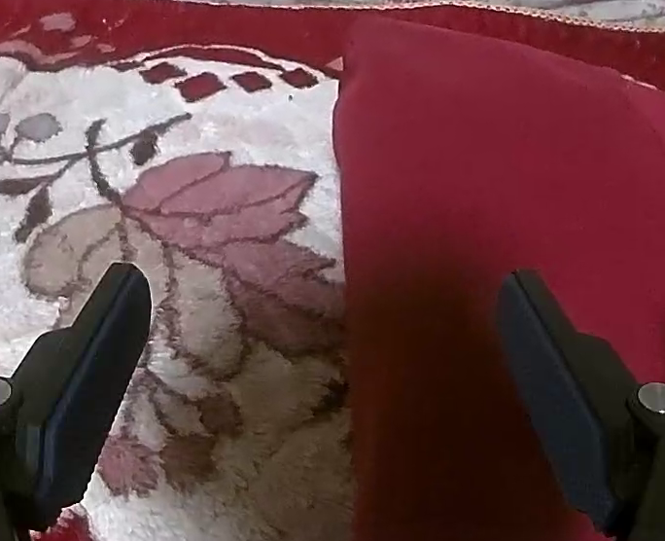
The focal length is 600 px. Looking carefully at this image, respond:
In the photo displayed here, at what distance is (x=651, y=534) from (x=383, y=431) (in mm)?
108

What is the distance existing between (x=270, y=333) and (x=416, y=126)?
99 mm

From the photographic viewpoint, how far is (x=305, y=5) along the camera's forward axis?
44.4 centimetres

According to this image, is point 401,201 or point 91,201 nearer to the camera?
point 401,201

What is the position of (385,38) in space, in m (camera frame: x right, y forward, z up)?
(0.025, 0.265, 0.108)

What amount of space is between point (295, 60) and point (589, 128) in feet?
0.708

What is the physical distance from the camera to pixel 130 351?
0.338 feet

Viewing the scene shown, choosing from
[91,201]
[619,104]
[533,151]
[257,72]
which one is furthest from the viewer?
[257,72]

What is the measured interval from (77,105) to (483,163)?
23.7 cm

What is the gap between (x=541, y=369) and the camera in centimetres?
9.6

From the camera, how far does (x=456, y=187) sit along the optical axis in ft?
0.666

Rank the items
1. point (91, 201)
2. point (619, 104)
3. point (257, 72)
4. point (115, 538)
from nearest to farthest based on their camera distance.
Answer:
1. point (115, 538)
2. point (619, 104)
3. point (91, 201)
4. point (257, 72)

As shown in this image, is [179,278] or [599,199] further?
[179,278]

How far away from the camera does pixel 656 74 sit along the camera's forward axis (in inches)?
16.65

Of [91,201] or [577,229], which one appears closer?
[577,229]

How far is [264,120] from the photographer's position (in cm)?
32.5

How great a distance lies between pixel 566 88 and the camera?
0.785 ft

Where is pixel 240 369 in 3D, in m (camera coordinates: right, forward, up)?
(-0.035, 0.229, -0.039)

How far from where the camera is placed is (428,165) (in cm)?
21.0

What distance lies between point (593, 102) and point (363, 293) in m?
0.136

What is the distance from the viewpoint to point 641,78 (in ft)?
1.380

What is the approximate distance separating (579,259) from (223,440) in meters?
0.139

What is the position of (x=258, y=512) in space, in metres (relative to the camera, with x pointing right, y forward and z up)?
(-0.025, 0.201, -0.087)
